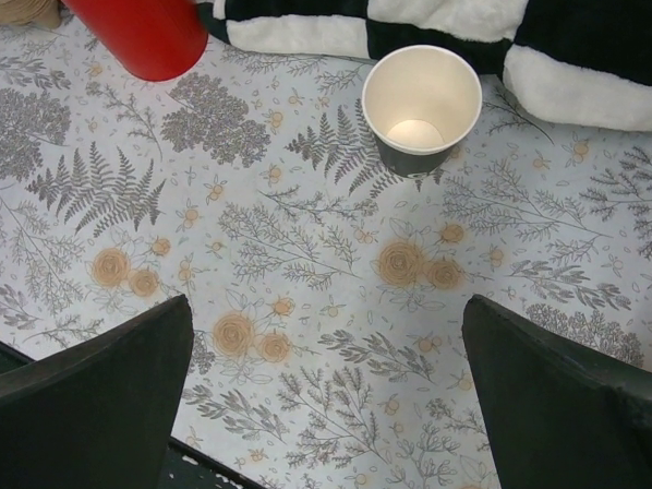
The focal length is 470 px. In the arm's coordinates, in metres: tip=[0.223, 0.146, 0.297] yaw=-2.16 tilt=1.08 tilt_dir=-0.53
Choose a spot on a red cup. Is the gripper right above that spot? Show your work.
Red cup: at (136, 12)
Where the gripper would land: (369, 330)
Offset right in the picture ≈ -0.196 m
Offset up in the picture ≈ 0.275 m
Picture right, in the arm's axes = (cos(yaw), sin(yaw)) = (cos(-2.16), sin(-2.16)) = (-0.556, -0.831)
Picture up, in the arm's axes = (-sin(yaw), cos(yaw)) = (0.831, -0.556)
Move = offset right · picture right + offset up · picture up = -0.196 · (-0.556, -0.831) + 0.275 · (0.831, -0.556) = (0.338, 0.010) m
Target = tip + move = (0.223, 0.146) + (0.338, 0.010) = (0.561, 0.156) m
Length of the move = √(0.338² + 0.010²) = 0.338 m
Lined up (within 0.02 m)? 0.338 ≥ 0.02, so no
